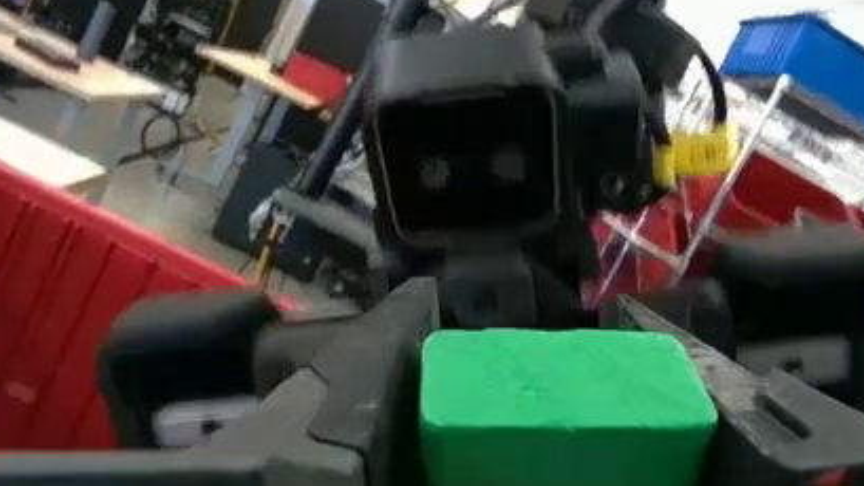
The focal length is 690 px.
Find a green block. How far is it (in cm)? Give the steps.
Position in the image: (567, 415)
Edges: (423, 446), (704, 446)
Size in the image = 704 - 423 = 281 px
Physical size: about 2.9 cm
Depth = focal length * physical size / size in the image = 690 * 2.9 / 281 = 7.1 cm
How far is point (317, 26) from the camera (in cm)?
457.7
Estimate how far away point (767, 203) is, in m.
2.19
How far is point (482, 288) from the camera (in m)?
0.17
